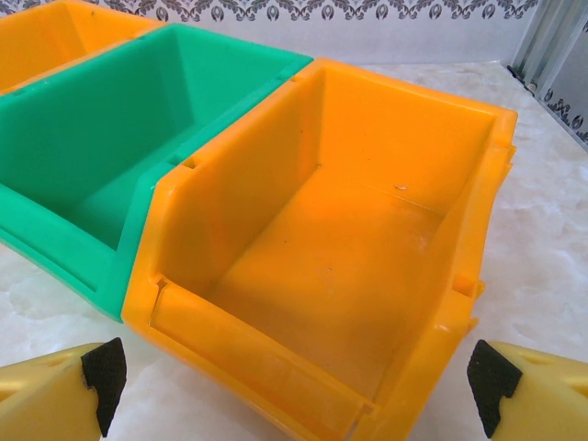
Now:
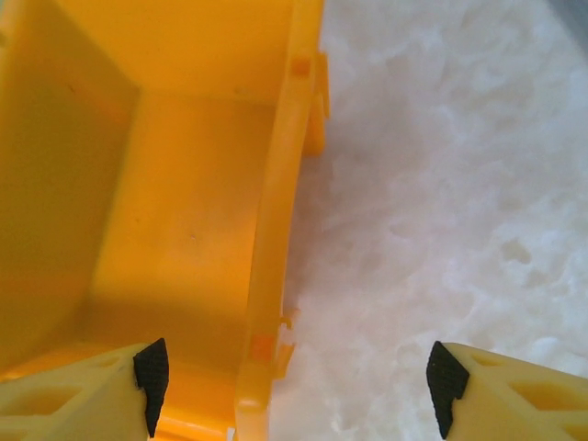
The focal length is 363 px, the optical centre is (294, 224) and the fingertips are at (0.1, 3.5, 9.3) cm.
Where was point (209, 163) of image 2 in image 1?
[359, 226]
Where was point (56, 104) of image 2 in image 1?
[291, 131]
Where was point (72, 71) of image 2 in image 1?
[306, 122]
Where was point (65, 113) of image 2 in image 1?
[290, 141]
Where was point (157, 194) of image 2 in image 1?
[309, 231]
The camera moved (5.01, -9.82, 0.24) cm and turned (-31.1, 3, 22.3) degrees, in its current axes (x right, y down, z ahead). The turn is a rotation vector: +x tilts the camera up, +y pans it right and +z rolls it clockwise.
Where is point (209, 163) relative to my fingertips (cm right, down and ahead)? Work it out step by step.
Match in image 1: (359, 226)
Lens distortion: small
Without the rotation = (359, 226) rotated by (31.1, -3, -22.3) degrees = (301, -13)
Parallax in y = -13 − 163 = -176 px
Pixels from centre = -13 − 224 = -237 px
Depth = (focal length × move down − pixels from centre × move ahead) / parallax = (363 × (-9.82) − (-237) × 0.24) / (-176) = (-3564.66 − (-56.88)) / (-176) = -3507.78 / (-176) = 19.9 cm
Right of the camera = (x − centre x) × depth / focal length = (209 − 294) × 19.9 / 363 = -4.7 cm
Down from the camera = (y − centre y) × depth / focal length = (163 − 224) × 19.9 / 363 = -3.3 cm
From the fingertips = (right, down, depth) − fingertips = (-4.7, -3.3, 19.9) − (0.1, 3.5, 9.3) = (-4.8, -6.8, 10.6) cm
Between the fingers? no
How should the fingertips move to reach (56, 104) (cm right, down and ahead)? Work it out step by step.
Match in image 1: (291, 131)
Lens distortion: small
Without the rotation = (291, 131) rotated by (31.1, -3, -22.3) degrees = (171, -122)
Parallax in y = -122 − 104 = -226 px
Pixels from centre = -122 − 224 = -346 px
Depth = (focal length × move down − pixels from centre × move ahead) / parallax = (363 × (-9.82) − (-346) × 0.24) / (-226) = (-3564.66 − (-83.04)) / (-226) = -3481.62 / (-226) = 15.4 cm
Right of the camera ≈ -10.2 cm
Down from the camera ≈ -5.2 cm
From the fingertips = (right, down, depth) − fingertips = (-10.2, -5.2, 15.4) − (0.1, 3.5, 9.3) = (-10.3, -8.7, 6.1) cm
Between the fingers? no
